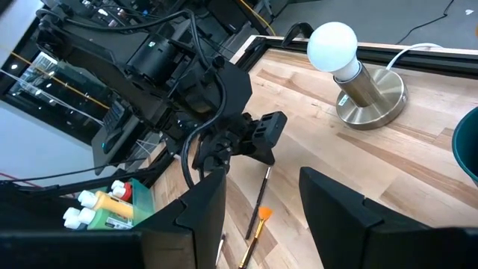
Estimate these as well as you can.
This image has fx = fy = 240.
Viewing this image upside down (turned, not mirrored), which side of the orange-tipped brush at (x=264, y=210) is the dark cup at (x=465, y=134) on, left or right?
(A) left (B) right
A
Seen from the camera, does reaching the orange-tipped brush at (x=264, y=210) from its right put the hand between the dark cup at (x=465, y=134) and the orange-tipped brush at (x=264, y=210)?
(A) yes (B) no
A
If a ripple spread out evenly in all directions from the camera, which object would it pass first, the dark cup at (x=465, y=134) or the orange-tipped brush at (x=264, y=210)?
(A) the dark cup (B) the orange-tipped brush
A
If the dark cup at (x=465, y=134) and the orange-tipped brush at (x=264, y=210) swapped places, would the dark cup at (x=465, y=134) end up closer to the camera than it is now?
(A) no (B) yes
A
